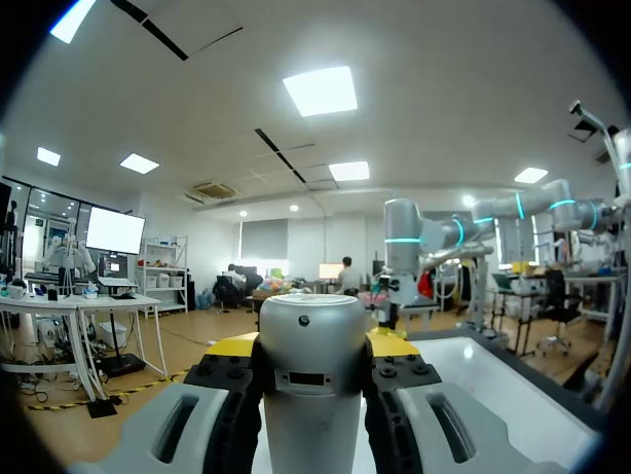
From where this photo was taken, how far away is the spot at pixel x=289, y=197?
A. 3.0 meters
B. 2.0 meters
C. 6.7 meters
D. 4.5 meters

D. 4.5 meters

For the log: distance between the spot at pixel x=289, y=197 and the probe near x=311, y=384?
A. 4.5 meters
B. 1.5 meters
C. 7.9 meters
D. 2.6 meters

A. 4.5 meters

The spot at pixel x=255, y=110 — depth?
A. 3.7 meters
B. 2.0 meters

B. 2.0 meters

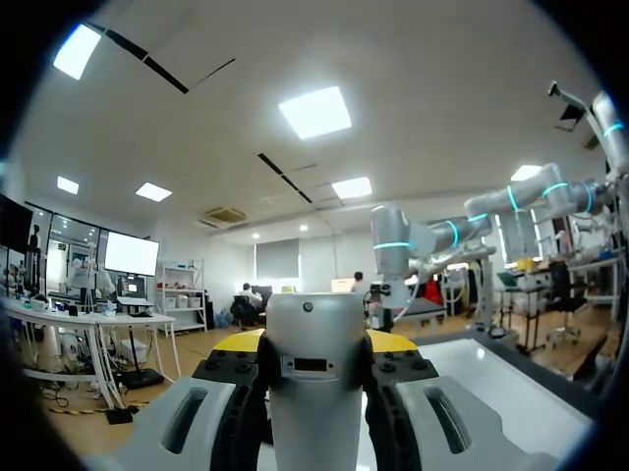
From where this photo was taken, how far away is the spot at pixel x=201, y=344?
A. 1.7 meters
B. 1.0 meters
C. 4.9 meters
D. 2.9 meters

D. 2.9 meters

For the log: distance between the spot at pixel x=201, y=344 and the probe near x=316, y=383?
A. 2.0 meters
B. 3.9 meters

B. 3.9 meters

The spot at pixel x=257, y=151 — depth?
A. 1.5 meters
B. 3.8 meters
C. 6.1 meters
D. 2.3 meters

D. 2.3 meters

